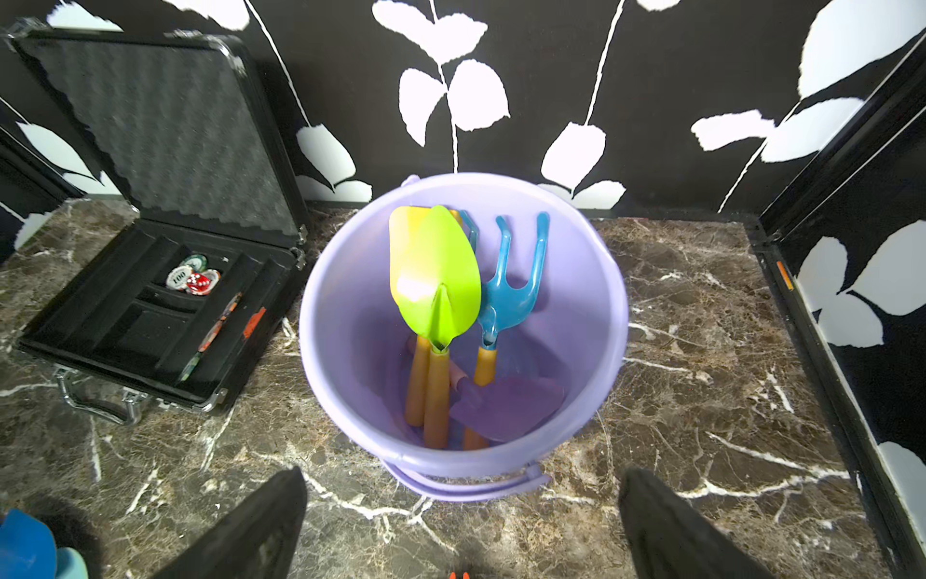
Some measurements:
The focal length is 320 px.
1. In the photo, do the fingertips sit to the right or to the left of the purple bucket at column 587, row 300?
left
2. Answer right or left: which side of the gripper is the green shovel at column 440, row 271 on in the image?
left
